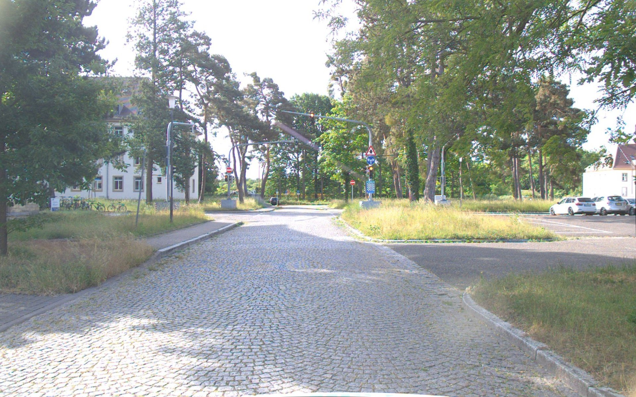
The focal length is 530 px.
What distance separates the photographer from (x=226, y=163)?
54.9 metres

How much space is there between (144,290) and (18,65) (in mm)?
5252

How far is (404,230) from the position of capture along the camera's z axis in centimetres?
1988

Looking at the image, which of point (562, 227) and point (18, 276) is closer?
point (18, 276)

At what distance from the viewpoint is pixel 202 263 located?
12.3 m

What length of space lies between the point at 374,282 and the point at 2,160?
7.53m

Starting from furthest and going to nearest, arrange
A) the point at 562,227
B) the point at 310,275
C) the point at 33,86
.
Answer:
the point at 562,227, the point at 33,86, the point at 310,275

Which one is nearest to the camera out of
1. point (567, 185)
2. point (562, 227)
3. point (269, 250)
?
point (567, 185)

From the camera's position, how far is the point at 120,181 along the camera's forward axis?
254 feet

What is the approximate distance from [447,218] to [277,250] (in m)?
8.54

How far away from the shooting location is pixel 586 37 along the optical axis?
482cm

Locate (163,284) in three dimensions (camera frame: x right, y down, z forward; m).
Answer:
(-2.84, 1.52, 9.54)

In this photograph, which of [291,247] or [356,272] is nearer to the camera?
[356,272]

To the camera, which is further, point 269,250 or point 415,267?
point 269,250

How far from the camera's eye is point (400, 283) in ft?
31.9

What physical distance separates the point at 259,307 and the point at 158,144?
45.1m

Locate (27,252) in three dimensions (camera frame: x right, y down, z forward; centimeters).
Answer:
(-666, 124, 1205)

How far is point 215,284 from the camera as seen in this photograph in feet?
30.5

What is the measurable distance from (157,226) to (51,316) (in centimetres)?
1365

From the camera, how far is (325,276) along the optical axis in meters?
10.2

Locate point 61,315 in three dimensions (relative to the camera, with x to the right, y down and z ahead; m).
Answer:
(-3.61, 1.58, 7.37)

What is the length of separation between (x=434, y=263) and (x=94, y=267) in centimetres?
724

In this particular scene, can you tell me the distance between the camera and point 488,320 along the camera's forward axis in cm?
688
